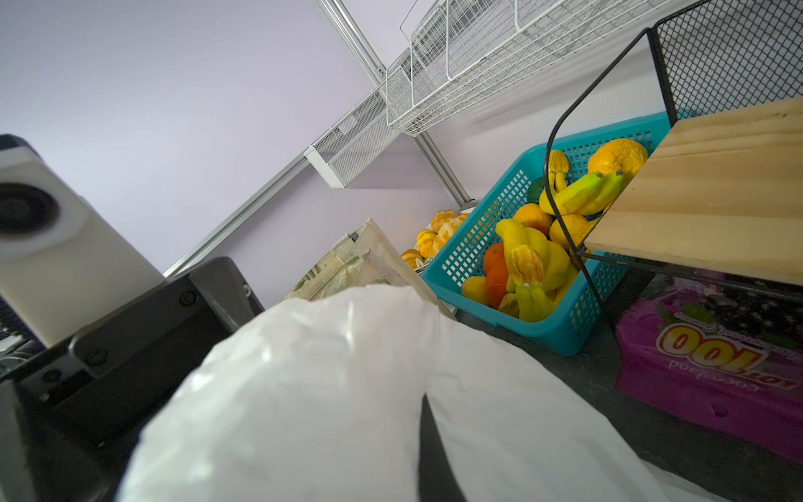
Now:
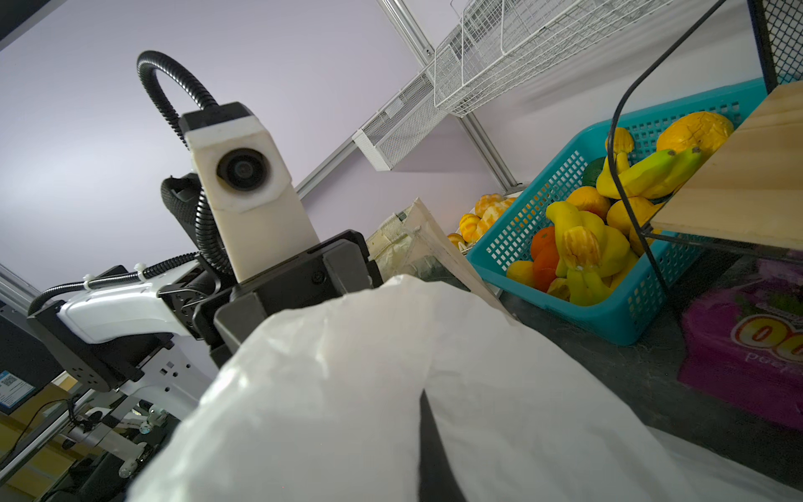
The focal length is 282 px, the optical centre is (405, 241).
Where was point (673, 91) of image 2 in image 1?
[599, 119]
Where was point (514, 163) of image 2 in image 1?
[466, 180]
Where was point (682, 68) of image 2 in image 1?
[604, 100]
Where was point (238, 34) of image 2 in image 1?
[173, 41]
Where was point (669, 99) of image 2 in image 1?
[596, 126]
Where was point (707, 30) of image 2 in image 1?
[622, 68]
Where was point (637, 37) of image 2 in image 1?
[566, 70]
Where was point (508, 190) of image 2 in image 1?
[462, 205]
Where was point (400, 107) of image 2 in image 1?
[354, 124]
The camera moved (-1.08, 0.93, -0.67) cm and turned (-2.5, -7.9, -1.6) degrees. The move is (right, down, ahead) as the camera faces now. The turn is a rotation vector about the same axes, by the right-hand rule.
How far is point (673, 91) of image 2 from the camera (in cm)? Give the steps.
In image 1: (599, 119)
Lens distortion: small, but non-square pixels can throw off triangulation
Depth ≈ 40.1 cm
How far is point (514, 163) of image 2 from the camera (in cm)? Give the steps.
In image 1: (466, 180)
Lens distortion: small
With the camera's turn undone = (466, 180) rotated by (2.5, 7.9, 1.6) degrees = (511, 167)
Parallax in y = 167 − 163 = 4 px, too small to triangulate
Depth ≈ 79.6 cm
